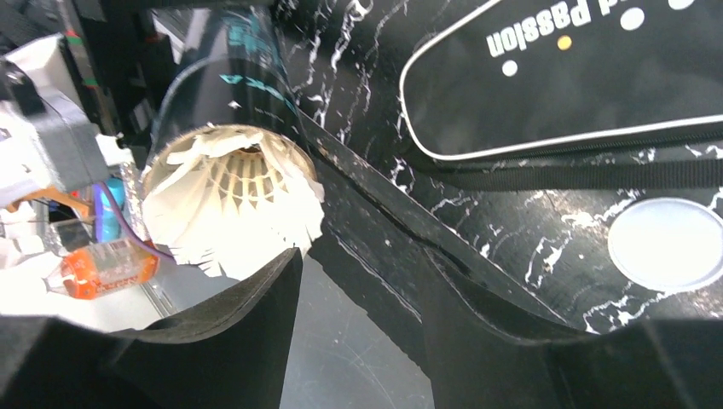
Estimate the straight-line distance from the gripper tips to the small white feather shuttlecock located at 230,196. about 57 mm
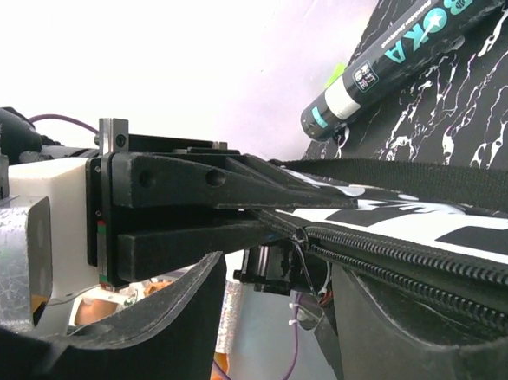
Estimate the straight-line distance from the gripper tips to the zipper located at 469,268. about 74 mm
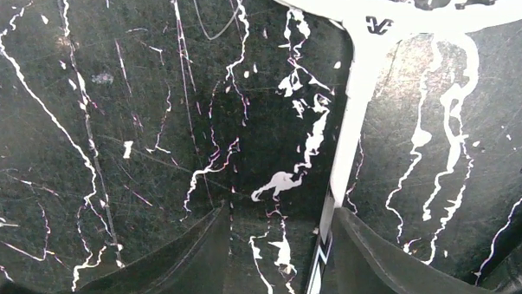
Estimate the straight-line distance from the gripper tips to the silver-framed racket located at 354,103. about 53 mm
